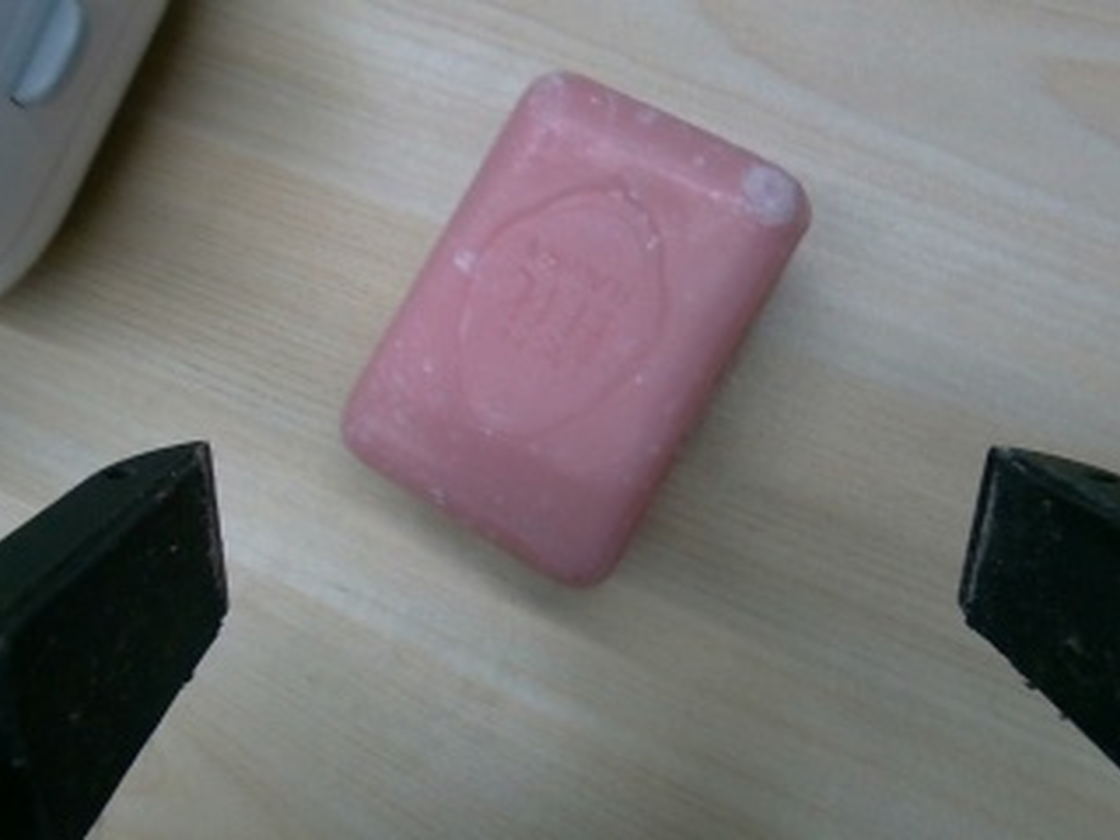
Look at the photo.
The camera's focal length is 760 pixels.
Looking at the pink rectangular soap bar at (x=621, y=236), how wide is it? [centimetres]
About 5.1 centimetres, judging by the image.

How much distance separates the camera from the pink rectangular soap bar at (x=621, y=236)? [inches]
Looks like 4.8 inches.

